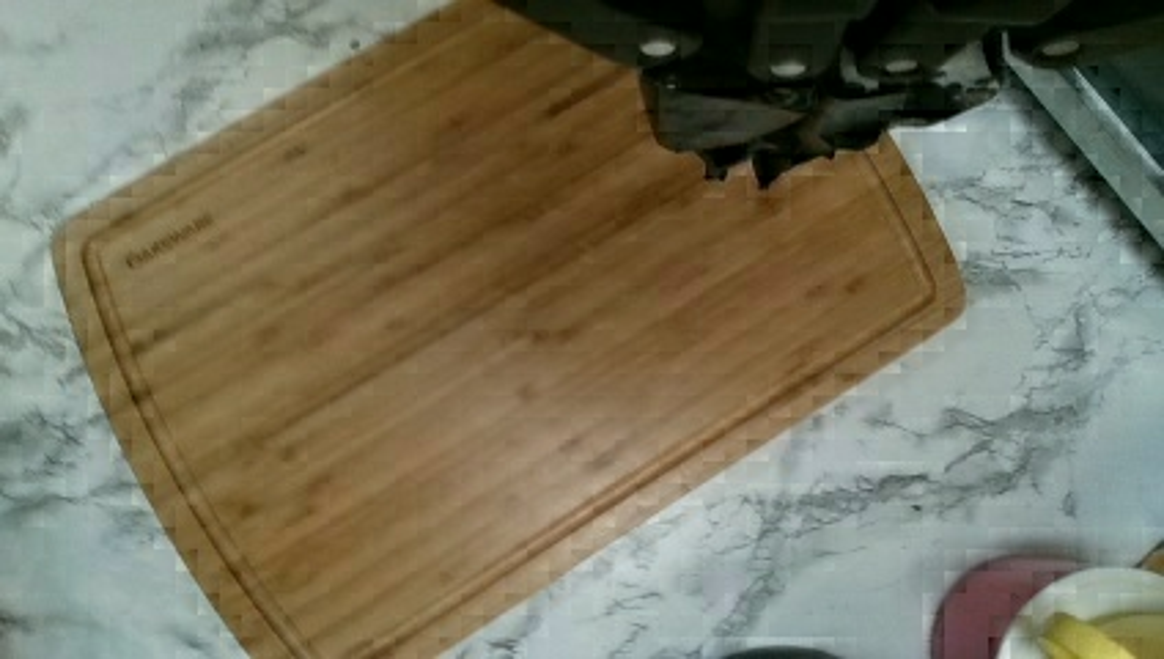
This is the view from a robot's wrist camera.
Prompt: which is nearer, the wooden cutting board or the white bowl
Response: white bowl

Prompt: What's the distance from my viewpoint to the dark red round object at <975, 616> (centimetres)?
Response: 39.5

